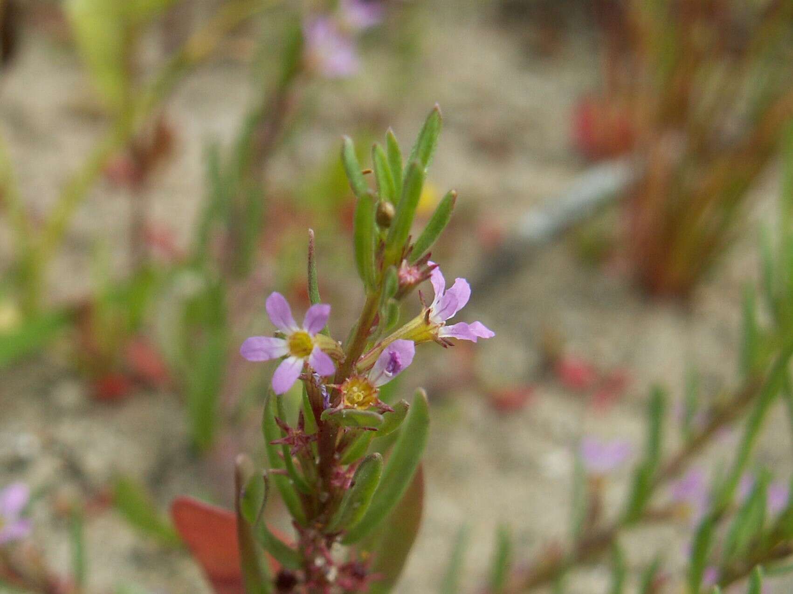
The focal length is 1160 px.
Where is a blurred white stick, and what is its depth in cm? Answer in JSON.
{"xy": [558, 215], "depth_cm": 22.1}
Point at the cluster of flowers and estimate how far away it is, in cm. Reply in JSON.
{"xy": [371, 362], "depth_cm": 8.9}
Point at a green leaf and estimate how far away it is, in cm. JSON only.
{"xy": [397, 469], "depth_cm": 9.5}
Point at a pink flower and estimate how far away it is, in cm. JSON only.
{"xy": [293, 343], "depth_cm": 8.7}
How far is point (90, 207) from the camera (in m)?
0.226
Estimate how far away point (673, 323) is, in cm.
22.1
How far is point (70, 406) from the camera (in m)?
0.178
